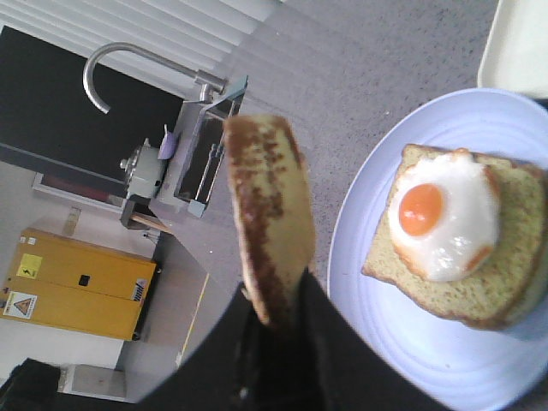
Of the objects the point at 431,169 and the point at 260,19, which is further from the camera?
the point at 260,19

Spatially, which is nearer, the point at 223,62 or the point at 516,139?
the point at 516,139

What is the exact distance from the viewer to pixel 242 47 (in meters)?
1.198

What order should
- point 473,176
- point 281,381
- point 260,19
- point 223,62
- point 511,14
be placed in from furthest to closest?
point 223,62 > point 260,19 > point 511,14 > point 473,176 > point 281,381

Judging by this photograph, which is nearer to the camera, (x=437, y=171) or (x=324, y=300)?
(x=324, y=300)

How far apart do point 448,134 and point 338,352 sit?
0.918ft

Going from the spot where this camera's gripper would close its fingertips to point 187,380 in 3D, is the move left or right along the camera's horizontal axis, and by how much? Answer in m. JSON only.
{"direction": "left", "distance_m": 0.017}

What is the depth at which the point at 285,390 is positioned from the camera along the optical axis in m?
0.096

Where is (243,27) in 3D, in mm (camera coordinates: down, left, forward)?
(-459, 76, 1160)

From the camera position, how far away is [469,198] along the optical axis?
0.259 metres

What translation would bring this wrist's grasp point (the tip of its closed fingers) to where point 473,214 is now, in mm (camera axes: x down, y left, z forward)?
(-21, -117, 136)

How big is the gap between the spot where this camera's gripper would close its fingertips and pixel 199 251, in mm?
828

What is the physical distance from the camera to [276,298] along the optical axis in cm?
9.7

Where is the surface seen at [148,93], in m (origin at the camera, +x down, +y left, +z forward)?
(-0.478, 0.576, 1.987)

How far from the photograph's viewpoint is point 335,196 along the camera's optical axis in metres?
0.473

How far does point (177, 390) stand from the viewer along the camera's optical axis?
0.066 metres

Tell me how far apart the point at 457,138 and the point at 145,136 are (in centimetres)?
183.9

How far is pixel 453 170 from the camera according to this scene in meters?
0.282

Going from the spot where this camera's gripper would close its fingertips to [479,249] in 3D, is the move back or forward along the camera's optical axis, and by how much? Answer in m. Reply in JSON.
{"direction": "forward", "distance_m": 0.126}

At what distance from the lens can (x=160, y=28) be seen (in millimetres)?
1342

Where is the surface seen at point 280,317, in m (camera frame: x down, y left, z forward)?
(0.028, -0.002, 0.097)

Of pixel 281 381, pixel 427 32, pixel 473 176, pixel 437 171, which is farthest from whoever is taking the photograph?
pixel 427 32

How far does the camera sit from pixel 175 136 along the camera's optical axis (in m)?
1.835

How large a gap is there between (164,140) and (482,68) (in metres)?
1.612

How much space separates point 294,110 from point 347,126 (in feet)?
0.624

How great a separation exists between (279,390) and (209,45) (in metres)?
1.374

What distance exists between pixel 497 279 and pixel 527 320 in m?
0.029
